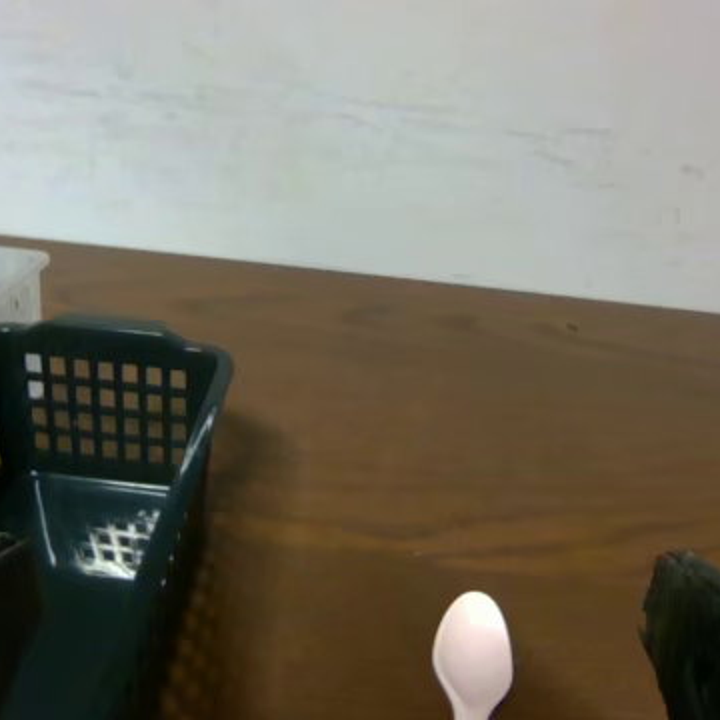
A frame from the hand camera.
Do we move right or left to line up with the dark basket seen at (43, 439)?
Left
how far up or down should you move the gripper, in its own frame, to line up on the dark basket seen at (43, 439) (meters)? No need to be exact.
0.11 meters down
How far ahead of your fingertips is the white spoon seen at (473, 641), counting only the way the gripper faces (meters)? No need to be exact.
0.13 meters
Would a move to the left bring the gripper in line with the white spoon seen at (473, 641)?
No
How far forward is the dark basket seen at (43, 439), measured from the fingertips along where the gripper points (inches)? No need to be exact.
9 inches
